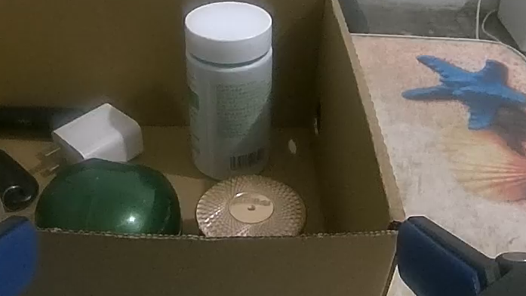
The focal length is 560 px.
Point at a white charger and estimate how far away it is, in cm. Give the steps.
Location: (97, 133)
Endpoints: (65, 157), (137, 121)
Apparent size = √((137 - 65)² + (157 - 121)²) = 80 px
Real size ≈ 5.3 cm
Distance from the camera = focal length × real size / apparent size = 560 × 5.3 / 80 = 37.1 cm
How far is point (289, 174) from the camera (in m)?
0.358
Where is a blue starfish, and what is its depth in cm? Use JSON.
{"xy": [472, 89], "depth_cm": 44.1}
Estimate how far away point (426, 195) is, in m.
0.338
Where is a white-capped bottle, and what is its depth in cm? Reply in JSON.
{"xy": [229, 93], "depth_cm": 31.6}
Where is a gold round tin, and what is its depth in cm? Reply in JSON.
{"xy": [250, 209], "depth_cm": 27.6}
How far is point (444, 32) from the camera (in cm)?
149.3
